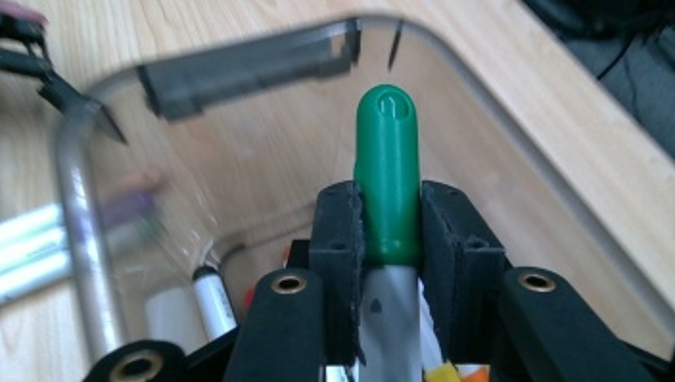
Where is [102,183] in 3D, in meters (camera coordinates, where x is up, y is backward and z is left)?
(0.003, -0.145, 0.080)

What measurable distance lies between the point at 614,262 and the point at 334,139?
156mm

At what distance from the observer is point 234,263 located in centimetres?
26.0

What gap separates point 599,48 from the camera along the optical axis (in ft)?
4.752

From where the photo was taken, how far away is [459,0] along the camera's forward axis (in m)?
0.415

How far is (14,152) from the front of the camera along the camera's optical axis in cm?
28.6

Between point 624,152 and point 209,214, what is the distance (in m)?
0.333

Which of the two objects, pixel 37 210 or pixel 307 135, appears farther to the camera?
pixel 37 210

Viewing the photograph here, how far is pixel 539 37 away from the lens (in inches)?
15.76

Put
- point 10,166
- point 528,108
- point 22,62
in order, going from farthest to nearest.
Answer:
point 528,108, point 10,166, point 22,62

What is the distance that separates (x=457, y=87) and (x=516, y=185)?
5.1 centimetres

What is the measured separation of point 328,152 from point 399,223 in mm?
160

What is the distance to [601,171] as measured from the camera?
0.326 m

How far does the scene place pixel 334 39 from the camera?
0.626 feet

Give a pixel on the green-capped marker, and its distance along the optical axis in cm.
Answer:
[388, 173], 11.4 cm

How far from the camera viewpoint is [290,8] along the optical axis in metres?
0.384

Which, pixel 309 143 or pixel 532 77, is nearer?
pixel 309 143

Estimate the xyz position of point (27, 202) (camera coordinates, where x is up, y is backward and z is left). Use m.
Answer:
(-0.007, -0.269, 0.195)
